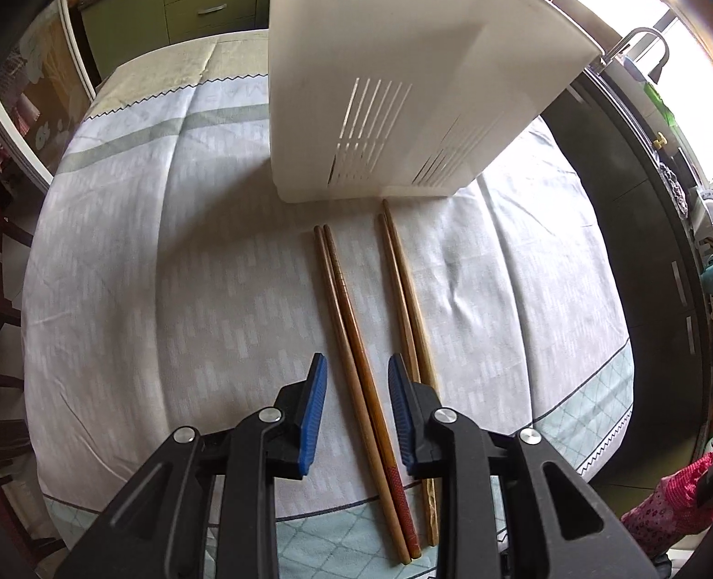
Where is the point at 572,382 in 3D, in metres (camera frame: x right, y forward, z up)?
(0.190, 0.185, -0.081)

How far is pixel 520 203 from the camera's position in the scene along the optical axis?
0.22 m

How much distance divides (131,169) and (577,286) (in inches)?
15.88

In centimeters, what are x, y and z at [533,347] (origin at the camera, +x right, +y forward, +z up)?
(13.5, 18.2, -4.4)

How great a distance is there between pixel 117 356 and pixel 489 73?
238 mm

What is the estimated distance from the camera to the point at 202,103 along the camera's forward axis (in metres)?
0.18

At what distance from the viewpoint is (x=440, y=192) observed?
189 millimetres

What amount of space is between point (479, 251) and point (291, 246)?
13.0 cm

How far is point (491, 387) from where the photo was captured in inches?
6.57

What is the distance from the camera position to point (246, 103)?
0.614 feet

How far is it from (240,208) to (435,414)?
156 mm

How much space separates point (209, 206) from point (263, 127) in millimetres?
79

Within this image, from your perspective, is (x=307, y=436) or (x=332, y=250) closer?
(x=307, y=436)

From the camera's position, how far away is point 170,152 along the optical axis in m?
0.16

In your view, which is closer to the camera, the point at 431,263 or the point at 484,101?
the point at 484,101

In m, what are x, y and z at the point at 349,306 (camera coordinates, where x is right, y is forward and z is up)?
(-0.004, 0.157, -0.009)

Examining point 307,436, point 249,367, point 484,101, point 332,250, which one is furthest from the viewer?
point 332,250

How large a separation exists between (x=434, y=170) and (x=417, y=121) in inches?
1.94

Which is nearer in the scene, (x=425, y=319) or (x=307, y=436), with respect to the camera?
(x=307, y=436)

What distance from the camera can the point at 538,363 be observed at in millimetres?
180

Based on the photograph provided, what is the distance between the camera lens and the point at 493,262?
0.629ft

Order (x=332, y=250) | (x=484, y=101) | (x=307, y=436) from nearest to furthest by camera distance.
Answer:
(x=307, y=436) → (x=484, y=101) → (x=332, y=250)

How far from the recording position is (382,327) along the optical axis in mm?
162
